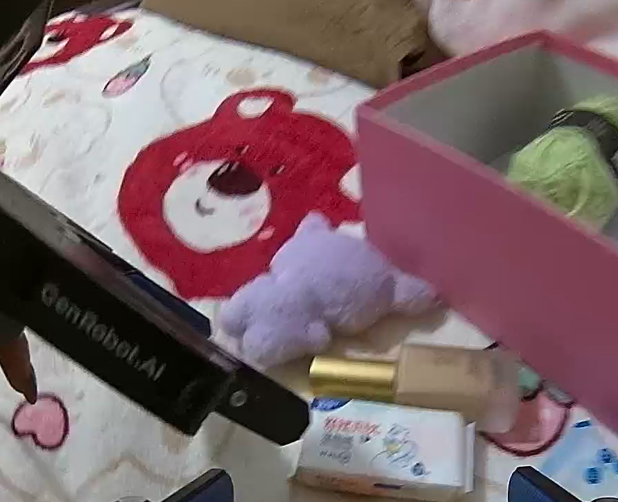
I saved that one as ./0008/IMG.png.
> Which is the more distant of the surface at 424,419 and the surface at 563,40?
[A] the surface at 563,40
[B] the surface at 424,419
[A]
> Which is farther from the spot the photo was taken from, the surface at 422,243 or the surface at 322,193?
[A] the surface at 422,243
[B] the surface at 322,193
[B]
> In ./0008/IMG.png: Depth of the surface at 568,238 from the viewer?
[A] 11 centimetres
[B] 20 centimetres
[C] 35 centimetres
[B]
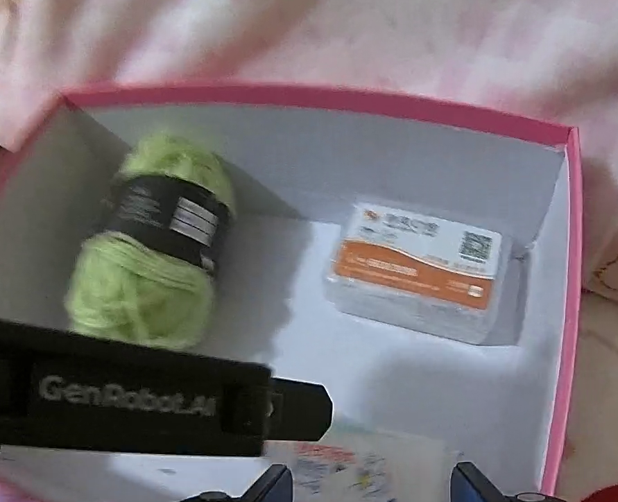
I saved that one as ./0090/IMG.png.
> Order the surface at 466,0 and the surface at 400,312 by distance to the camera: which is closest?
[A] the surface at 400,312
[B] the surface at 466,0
[B]
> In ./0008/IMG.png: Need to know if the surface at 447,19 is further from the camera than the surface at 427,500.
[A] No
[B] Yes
[B]
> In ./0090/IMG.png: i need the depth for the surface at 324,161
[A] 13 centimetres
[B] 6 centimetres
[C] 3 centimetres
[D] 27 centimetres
[D]
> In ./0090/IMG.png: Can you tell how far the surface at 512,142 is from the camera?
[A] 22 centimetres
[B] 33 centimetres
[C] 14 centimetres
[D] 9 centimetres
[A]
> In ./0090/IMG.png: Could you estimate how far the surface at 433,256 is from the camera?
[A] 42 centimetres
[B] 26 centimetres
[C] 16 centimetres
[B]
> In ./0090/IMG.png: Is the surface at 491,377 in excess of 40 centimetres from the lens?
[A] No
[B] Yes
[A]
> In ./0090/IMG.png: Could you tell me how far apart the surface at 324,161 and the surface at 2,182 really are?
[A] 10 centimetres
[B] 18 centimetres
[B]
